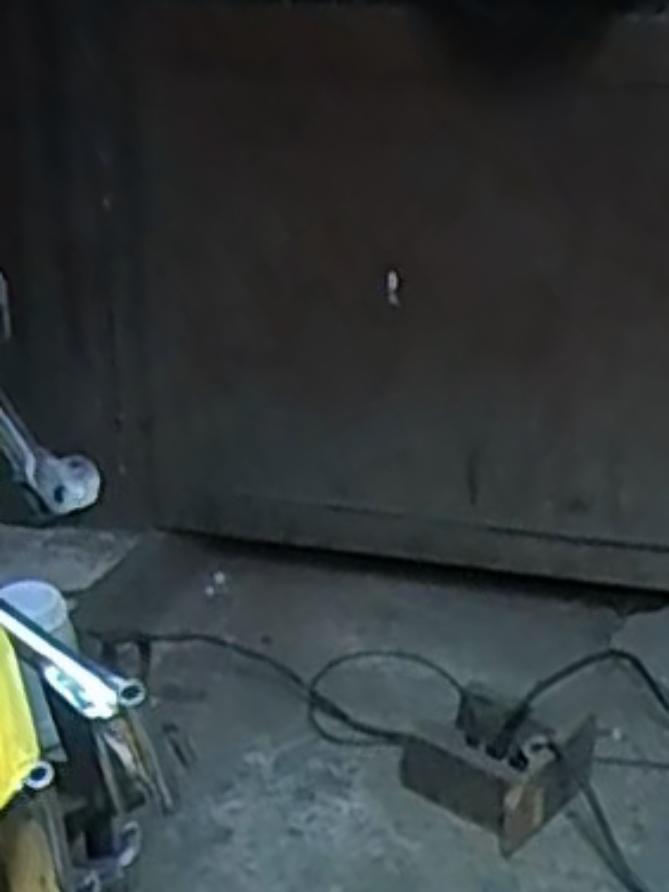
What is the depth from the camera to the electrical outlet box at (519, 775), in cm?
176.6
